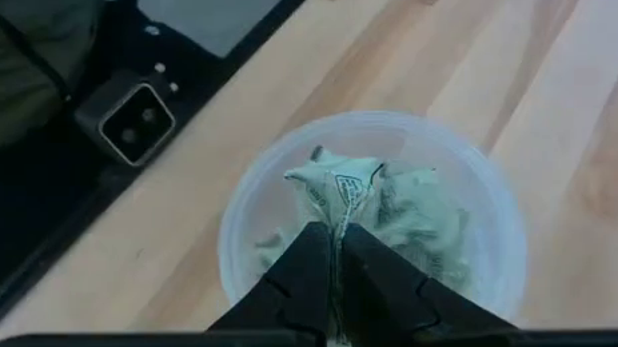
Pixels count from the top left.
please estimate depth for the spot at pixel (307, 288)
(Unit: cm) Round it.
7 cm

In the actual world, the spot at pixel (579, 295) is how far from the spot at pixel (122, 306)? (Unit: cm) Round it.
24 cm

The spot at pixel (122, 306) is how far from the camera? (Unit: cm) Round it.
24 cm

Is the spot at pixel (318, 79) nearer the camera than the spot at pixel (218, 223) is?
No

